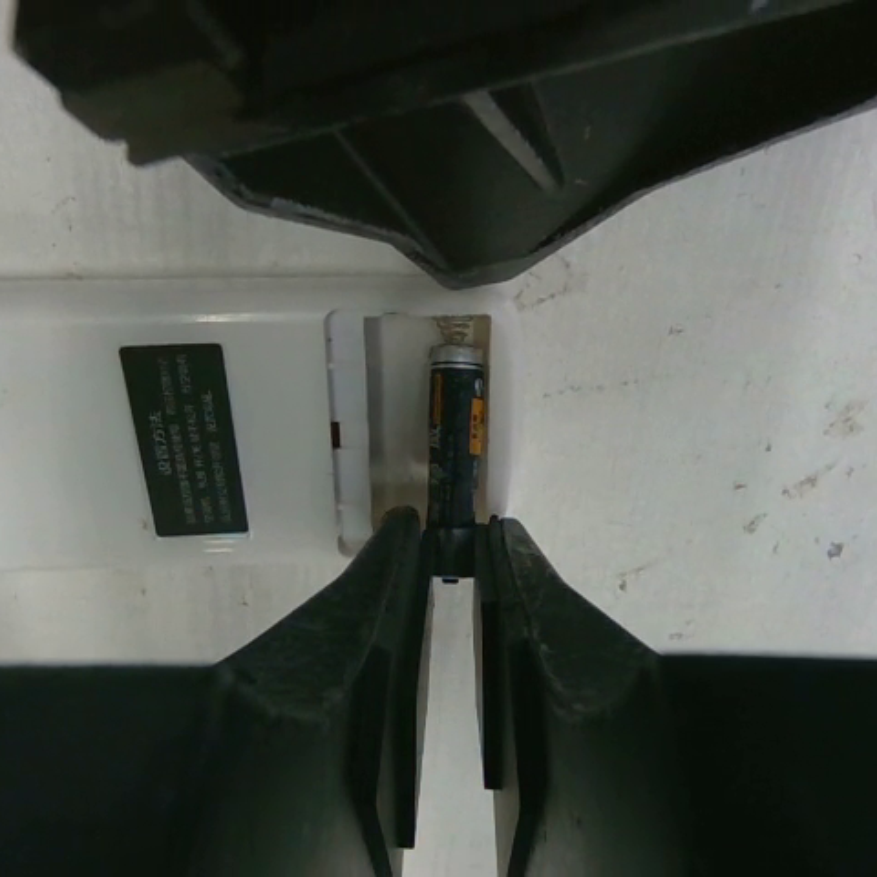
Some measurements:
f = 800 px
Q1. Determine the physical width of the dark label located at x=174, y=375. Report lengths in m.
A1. 0.016

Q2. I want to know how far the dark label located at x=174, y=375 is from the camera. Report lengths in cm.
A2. 13.4

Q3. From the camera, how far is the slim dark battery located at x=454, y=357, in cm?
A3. 14.0

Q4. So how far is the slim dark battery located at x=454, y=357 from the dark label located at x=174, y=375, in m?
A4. 0.048

